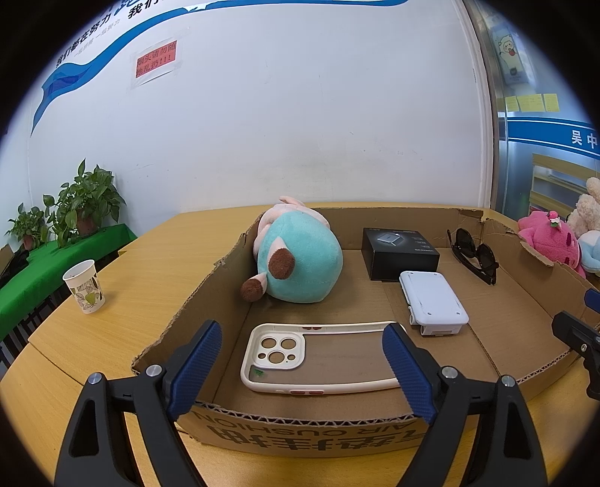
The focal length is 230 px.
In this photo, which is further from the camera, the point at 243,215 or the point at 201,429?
the point at 243,215

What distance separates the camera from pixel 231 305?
0.217 m

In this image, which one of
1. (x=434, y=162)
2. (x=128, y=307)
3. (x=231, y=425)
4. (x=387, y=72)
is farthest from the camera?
(x=434, y=162)

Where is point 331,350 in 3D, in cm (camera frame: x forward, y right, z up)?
(20.2, 2.8, -8.4)

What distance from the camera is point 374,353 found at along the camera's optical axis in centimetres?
19.4

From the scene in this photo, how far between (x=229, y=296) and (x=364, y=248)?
233mm

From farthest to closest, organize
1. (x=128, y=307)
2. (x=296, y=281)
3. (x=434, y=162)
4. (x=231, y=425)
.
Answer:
(x=434, y=162) > (x=128, y=307) > (x=296, y=281) > (x=231, y=425)

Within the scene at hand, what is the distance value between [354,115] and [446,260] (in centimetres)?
61.4

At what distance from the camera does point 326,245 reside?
0.757 feet

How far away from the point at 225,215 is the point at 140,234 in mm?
542

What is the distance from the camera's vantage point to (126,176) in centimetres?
78.3

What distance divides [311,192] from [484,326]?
2.361ft

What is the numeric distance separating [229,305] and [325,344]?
9.9cm

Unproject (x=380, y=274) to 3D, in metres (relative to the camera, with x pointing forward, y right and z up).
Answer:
(0.300, 0.106, -0.019)

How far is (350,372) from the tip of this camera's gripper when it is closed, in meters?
0.087

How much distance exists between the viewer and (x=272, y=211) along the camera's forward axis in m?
0.281

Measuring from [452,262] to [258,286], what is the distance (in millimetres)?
323

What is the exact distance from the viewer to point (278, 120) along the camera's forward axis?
2.309 feet

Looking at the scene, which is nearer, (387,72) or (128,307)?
(128,307)

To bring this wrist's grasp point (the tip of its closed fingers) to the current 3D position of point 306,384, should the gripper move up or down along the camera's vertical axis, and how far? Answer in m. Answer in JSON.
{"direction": "down", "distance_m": 0.066}

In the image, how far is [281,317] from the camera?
251 millimetres

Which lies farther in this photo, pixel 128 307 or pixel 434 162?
pixel 434 162

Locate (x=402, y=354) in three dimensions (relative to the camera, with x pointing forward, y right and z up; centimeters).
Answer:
(8.3, 4.2, -3.9)

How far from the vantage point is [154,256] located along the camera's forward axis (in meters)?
0.449

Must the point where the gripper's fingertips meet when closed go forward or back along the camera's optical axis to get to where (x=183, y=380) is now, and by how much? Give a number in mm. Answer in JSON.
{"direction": "back", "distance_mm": 64}

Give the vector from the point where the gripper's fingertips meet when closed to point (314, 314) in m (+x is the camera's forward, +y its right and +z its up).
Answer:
(0.122, 0.015, -0.026)

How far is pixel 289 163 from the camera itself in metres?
0.772
